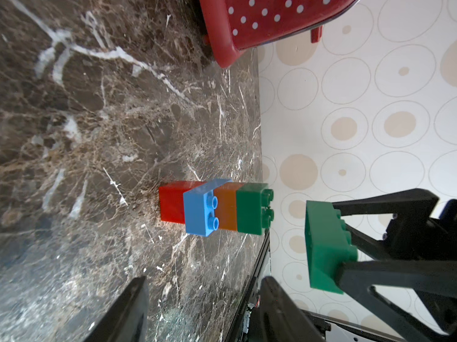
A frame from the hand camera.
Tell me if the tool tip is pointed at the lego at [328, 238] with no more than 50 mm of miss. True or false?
False
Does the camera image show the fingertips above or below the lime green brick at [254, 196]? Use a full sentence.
The fingertips appear below the lime green brick at [254, 196] in the camera image.
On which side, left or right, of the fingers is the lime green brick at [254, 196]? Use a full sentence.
Relative to the end effector, the lime green brick at [254, 196] falls on the right.
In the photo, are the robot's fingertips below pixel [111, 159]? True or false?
True.
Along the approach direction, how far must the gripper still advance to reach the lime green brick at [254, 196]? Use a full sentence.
The lime green brick at [254, 196] lies ahead of the gripper tips, along the gripper axis, by 67 mm.
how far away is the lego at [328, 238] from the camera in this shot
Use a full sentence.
The scene depth at the lego at [328, 238] is 130 mm.
